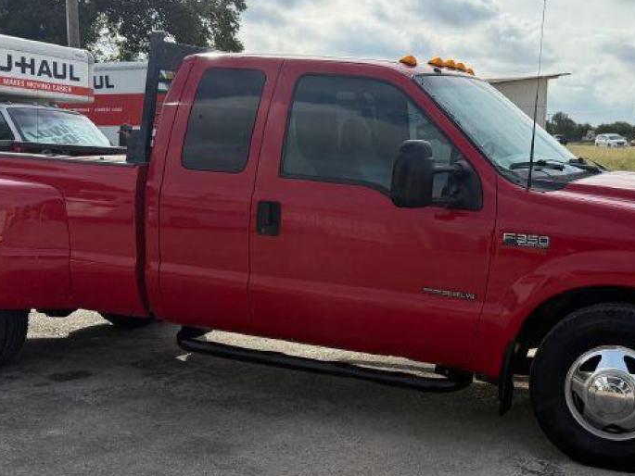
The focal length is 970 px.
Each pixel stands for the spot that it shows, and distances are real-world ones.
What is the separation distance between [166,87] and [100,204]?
773 millimetres

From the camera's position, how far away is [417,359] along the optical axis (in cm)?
488

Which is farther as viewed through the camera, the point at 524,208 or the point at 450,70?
the point at 450,70

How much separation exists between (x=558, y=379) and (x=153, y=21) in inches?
1141

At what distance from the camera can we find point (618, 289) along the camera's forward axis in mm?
4480

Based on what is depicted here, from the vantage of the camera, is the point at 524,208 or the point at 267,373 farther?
the point at 267,373

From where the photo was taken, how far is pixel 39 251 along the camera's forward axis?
5.75m

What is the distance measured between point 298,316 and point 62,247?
4.96 ft

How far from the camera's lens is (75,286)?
574cm

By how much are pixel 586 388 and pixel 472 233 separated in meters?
0.91

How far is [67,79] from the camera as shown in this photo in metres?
15.8

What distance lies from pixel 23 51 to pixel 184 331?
10383 millimetres

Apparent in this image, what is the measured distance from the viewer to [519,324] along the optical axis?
4585mm

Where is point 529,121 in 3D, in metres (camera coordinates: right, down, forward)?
(1.24, -0.68, 5.70)

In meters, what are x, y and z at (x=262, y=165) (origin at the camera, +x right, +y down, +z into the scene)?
(-0.28, -0.38, 5.18)

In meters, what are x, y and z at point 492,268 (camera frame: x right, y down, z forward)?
(0.84, 0.14, 4.61)

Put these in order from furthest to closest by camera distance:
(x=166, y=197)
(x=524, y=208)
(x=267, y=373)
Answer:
(x=267, y=373)
(x=166, y=197)
(x=524, y=208)

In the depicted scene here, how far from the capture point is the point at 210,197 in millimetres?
5271

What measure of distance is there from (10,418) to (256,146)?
78.6 inches

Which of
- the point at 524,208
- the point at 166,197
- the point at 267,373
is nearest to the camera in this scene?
the point at 524,208

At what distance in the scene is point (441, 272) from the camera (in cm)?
472

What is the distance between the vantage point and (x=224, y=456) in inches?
186
